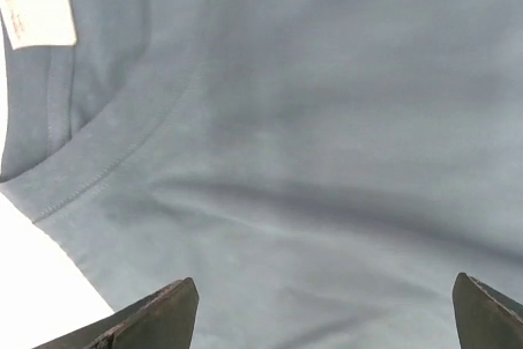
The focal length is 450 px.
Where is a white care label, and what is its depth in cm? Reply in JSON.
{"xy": [35, 5], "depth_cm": 21.5}
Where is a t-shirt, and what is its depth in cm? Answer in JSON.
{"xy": [316, 134], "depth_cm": 25.1}
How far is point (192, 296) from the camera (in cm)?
14.5
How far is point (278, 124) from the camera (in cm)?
24.7
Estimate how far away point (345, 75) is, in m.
0.24
